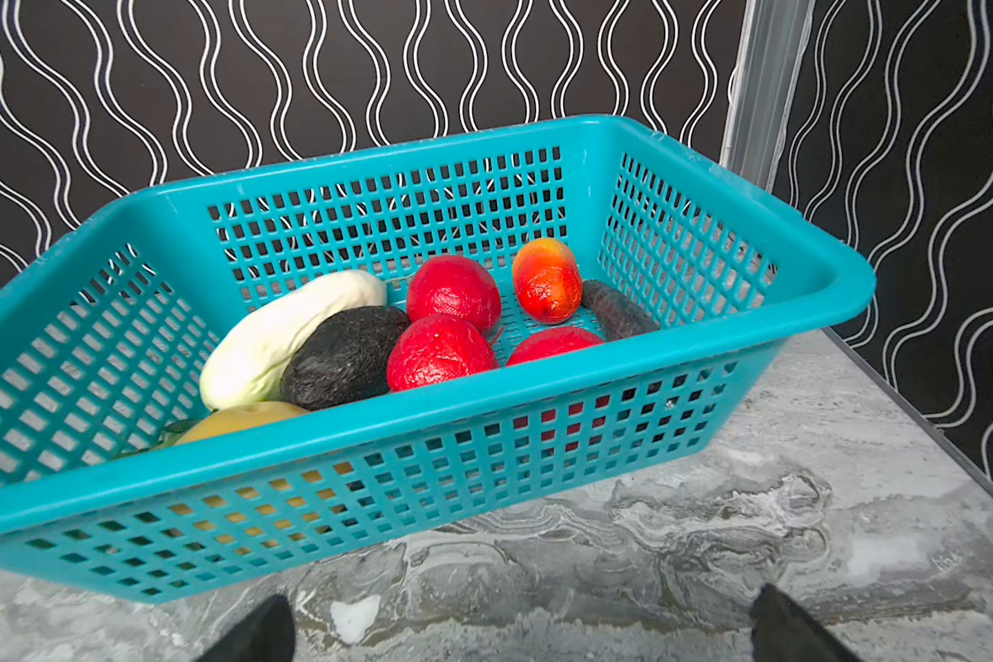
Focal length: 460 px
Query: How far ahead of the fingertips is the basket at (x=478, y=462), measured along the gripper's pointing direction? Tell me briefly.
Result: About 8.3cm along the axis.
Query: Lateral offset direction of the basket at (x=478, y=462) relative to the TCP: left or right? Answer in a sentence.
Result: That's left.
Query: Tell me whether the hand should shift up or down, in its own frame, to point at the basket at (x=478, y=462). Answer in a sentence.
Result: Move the gripper down.
